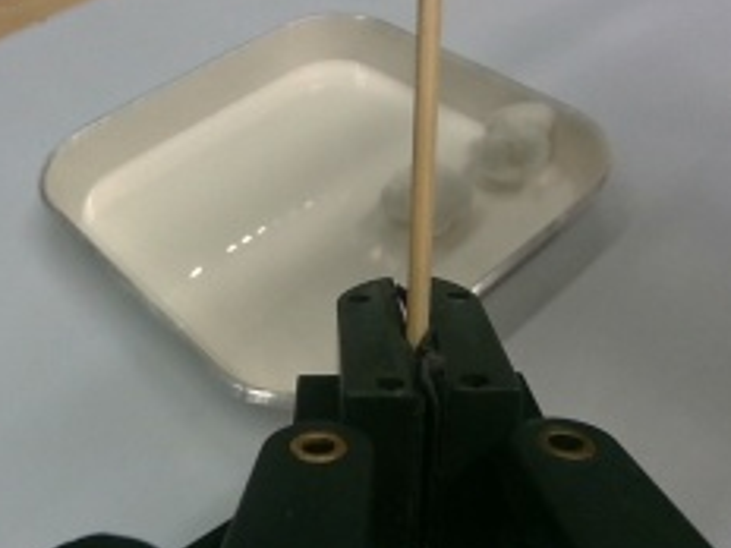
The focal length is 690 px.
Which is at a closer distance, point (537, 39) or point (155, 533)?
point (155, 533)

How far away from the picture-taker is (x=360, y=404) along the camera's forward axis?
7.8 cm

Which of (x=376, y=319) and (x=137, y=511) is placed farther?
(x=137, y=511)

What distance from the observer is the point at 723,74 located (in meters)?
0.283

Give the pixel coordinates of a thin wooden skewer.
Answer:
(430, 111)

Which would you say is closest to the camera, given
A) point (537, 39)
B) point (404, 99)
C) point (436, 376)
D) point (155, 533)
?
point (436, 376)

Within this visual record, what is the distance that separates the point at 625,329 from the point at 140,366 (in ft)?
0.466

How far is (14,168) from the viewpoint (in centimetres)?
26.4

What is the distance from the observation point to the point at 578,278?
0.701ft

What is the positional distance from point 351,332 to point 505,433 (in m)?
0.026

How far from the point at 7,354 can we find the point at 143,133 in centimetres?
9.8

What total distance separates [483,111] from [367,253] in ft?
0.256

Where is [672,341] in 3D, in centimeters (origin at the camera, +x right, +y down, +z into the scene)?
(8.7, 1.9, 19.7)

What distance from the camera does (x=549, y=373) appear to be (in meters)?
0.191

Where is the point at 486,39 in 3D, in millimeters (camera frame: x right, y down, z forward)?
(53, -102, 308)

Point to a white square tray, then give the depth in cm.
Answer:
(143, 140), 25.9 cm

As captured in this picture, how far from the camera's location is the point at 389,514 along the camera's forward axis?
0.079m

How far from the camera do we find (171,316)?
0.186 m

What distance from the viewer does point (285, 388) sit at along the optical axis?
7.43 inches
